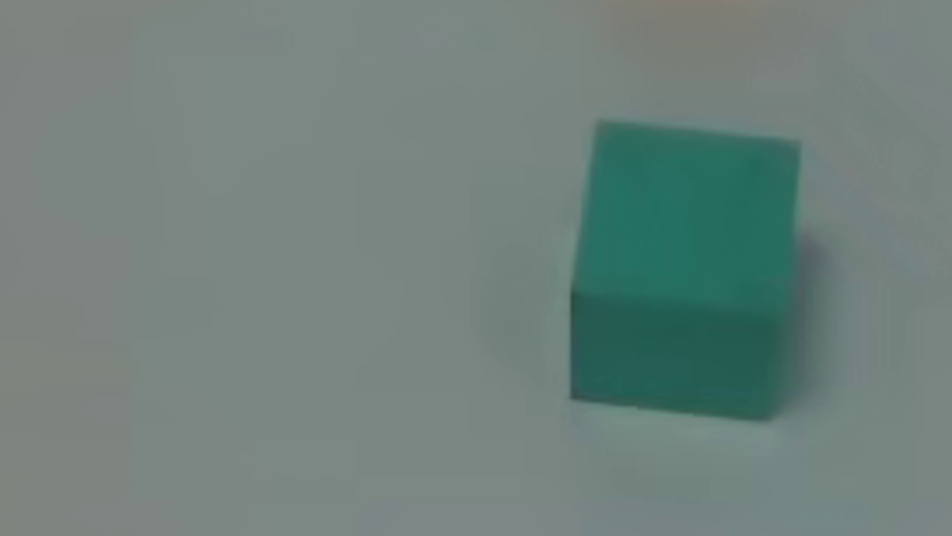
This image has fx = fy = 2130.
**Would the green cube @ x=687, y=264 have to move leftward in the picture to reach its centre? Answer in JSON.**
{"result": "yes"}

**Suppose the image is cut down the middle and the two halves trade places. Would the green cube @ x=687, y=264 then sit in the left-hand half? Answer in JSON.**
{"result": "yes"}

